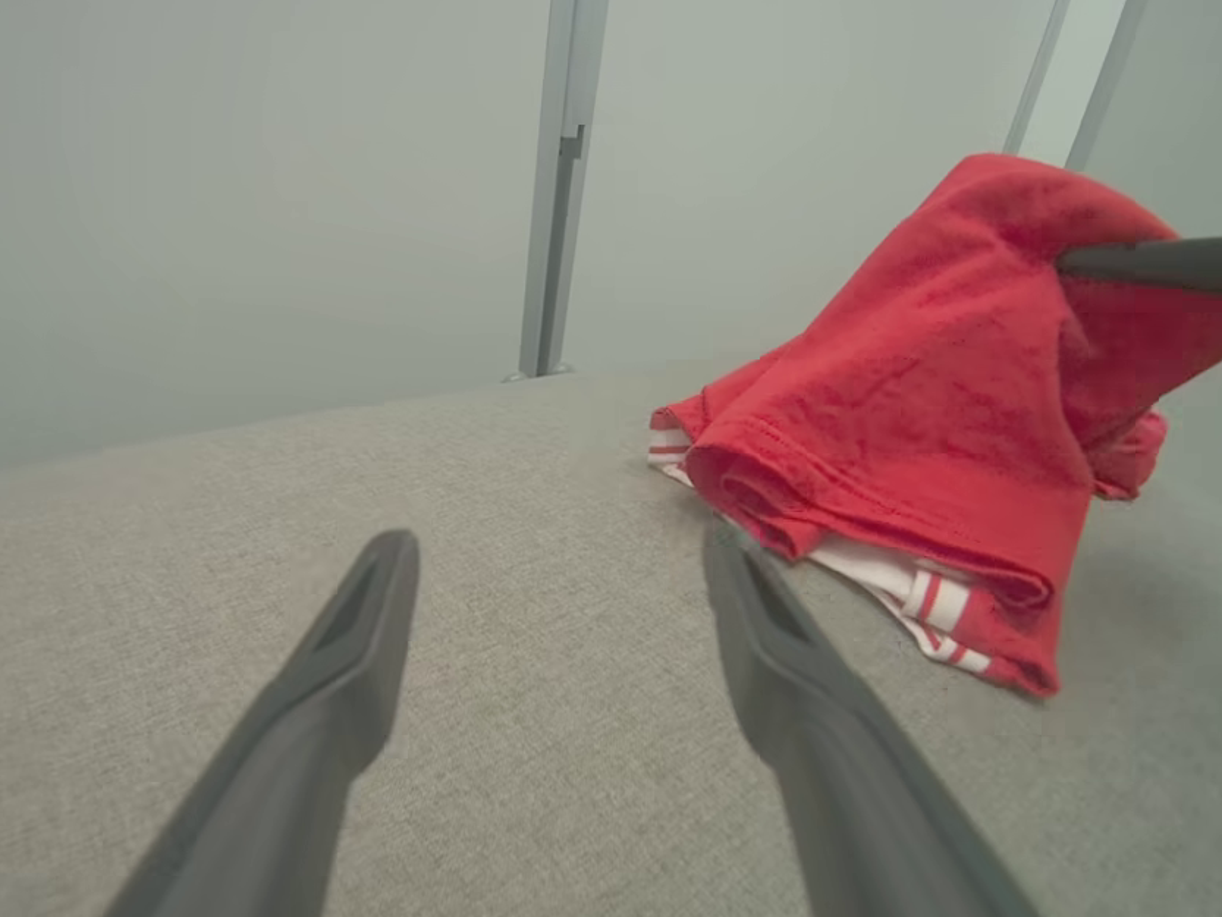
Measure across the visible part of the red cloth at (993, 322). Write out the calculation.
Actual size: about 17.4 cm
Opposite edges: (862, 542), (1080, 177)
Size in pixels = sqrt((1080 - 862)^2 + (542 - 177)^2) = 425 px
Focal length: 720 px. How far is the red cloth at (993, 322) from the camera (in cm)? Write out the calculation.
Distance from the camera = focal length * actual size / size in pixels = 720 * 17.4 / 425 = 29.5 cm
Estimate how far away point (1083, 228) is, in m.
0.287
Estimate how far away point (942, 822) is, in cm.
6.2
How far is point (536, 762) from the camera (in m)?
0.193
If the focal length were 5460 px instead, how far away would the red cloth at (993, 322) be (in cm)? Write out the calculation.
Distance from the camera = focal length * actual size / size in pixels = 5460 * 17.4 / 425 = 223.5 cm
